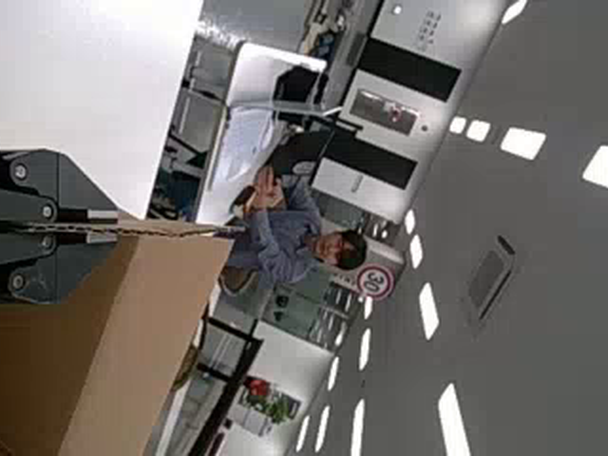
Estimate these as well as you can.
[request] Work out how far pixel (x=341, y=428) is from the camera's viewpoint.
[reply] 7.57 m.
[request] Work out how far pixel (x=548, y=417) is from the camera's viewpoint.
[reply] 2.59 m.
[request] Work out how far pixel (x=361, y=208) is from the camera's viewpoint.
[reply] 10.89 m.
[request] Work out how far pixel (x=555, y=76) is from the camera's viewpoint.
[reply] 4.82 m.
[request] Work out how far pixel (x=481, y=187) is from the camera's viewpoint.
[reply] 5.74 m.
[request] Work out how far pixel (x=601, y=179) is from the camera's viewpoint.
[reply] 3.03 m.
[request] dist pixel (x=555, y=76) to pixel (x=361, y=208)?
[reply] 6.34 m.
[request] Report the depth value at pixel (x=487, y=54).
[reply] 9.20 m.
